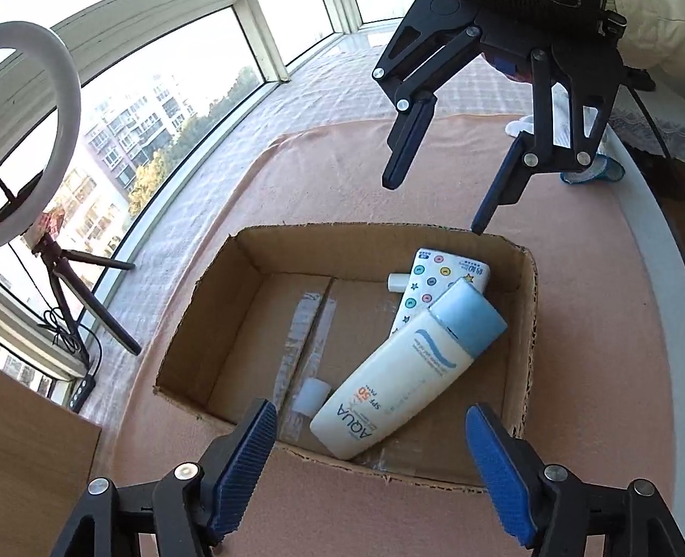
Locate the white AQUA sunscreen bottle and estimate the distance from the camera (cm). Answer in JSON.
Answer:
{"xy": [402, 373], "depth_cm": 18.7}

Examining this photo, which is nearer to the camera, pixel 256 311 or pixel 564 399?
pixel 564 399

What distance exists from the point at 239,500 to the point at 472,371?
0.640 feet

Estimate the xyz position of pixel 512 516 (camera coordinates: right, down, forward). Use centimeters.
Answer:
(4.1, 5.8, 5.8)

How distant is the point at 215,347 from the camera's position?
285 mm

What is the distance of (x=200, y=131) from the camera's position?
672mm

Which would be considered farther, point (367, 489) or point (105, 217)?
point (105, 217)

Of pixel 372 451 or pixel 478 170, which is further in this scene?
pixel 478 170

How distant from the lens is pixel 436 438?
201mm

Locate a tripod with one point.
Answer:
(52,255)

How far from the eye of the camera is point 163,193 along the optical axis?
579 mm

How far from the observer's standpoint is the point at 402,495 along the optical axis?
0.607ft

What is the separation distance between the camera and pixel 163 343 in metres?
0.34

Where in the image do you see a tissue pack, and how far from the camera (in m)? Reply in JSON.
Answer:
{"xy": [439, 277], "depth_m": 0.221}

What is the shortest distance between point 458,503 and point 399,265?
18.9 cm

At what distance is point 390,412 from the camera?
0.19 metres

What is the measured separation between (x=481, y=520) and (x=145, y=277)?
0.52m

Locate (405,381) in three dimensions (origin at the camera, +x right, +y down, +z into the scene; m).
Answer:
(0.037, 0.060, 0.186)

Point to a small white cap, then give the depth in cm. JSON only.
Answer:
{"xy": [313, 395], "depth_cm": 23.2}

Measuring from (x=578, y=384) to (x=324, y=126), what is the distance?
52.5cm

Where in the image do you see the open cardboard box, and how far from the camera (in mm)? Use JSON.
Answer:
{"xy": [219, 315], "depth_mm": 292}

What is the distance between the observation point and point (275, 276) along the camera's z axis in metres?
0.34
